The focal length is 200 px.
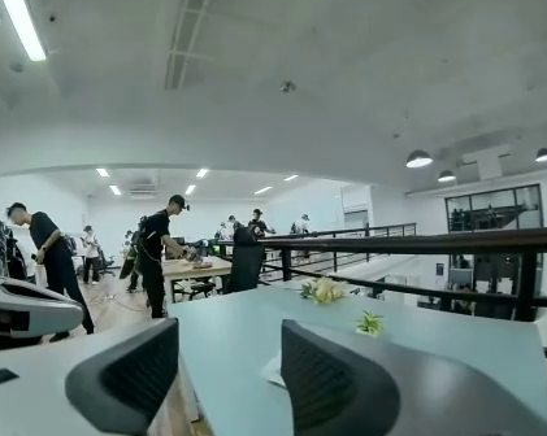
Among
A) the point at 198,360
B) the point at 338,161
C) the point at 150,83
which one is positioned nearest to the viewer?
the point at 198,360

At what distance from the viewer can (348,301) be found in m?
0.82

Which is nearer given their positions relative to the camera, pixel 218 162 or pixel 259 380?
pixel 259 380

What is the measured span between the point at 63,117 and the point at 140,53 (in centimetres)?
137.8

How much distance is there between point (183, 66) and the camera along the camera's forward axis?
2.09 meters

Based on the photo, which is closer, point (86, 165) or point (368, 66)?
point (86, 165)

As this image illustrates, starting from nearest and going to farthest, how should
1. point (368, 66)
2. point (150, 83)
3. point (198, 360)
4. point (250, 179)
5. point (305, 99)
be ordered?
point (198, 360) → point (150, 83) → point (368, 66) → point (305, 99) → point (250, 179)

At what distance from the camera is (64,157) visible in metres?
1.56

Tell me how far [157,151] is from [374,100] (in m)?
3.92

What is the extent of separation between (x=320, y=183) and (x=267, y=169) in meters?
2.60

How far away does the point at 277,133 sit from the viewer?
131.02 inches

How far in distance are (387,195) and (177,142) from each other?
18.420 feet

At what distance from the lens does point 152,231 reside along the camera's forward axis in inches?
80.35

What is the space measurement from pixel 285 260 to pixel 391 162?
16.999ft

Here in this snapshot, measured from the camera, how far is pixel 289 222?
551.1cm

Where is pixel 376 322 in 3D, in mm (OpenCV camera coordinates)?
(289, 276, 484)

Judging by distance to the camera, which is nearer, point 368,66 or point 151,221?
point 151,221

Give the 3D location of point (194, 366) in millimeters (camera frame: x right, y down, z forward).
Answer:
(-178, 368, 379)

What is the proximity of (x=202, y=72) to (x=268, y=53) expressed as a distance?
3.275 ft

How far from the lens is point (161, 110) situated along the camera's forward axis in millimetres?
2332

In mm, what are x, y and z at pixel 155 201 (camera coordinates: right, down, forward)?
(-3576, -533, 5259)

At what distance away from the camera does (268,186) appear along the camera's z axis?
547.3 centimetres

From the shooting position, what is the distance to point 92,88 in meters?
1.75
